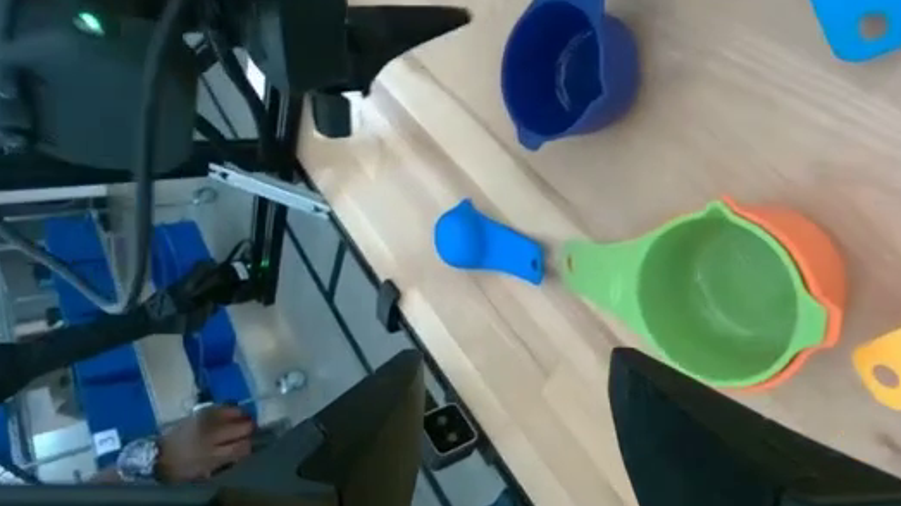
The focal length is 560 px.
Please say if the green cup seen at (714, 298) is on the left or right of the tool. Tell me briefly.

Right!

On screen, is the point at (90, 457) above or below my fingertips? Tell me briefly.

The point at (90, 457) appears below the fingertips in the frame.

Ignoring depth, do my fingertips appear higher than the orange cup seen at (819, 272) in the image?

No.

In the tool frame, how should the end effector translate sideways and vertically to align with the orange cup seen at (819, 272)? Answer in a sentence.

The alignment correction needed for the orange cup seen at (819, 272) in the gripper frame is 13.4 centimetres to the right and 2.2 centimetres down.

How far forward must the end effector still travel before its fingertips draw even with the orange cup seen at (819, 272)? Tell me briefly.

About 11.3 centimetres.

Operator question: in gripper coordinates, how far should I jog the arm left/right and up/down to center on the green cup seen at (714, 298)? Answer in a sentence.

To line the gripper up with the green cup seen at (714, 298) in its own frame, it should move 12.2 centimetres to the right and 5.8 centimetres down.

